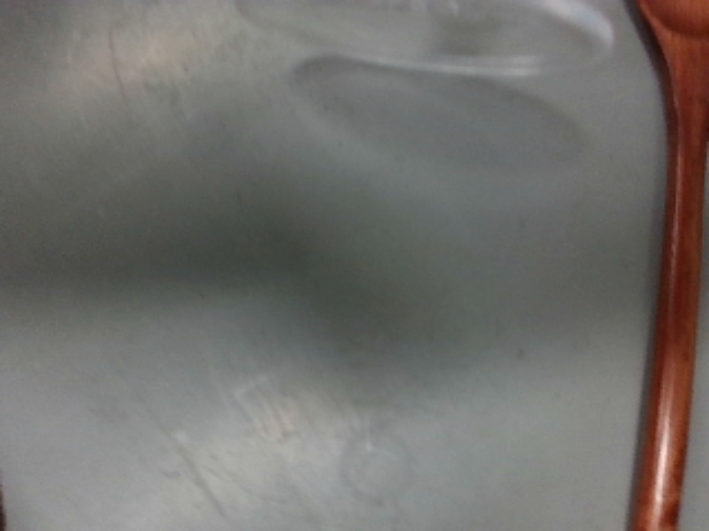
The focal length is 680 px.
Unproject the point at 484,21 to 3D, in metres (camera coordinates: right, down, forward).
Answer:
(0.027, -0.056, 0.158)

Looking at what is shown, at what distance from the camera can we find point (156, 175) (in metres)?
0.154

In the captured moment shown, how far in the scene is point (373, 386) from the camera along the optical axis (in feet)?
0.521

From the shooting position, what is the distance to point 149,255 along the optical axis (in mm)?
154

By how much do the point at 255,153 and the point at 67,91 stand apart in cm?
4.3

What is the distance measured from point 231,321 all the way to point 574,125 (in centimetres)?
9.2

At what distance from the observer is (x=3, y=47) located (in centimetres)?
15.1

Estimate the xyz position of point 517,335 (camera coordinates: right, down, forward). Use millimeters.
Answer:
(36, 17, 161)

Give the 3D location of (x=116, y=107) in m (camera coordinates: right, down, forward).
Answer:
(-0.056, -0.035, 0.153)

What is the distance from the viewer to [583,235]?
161mm

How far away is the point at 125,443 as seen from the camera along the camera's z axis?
0.510 ft

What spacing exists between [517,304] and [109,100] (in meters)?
0.104

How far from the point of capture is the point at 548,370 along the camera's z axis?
162mm

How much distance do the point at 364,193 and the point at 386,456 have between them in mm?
62

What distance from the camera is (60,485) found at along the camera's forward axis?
15.5cm

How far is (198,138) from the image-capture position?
0.154 m

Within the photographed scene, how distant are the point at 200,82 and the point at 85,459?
89 millimetres
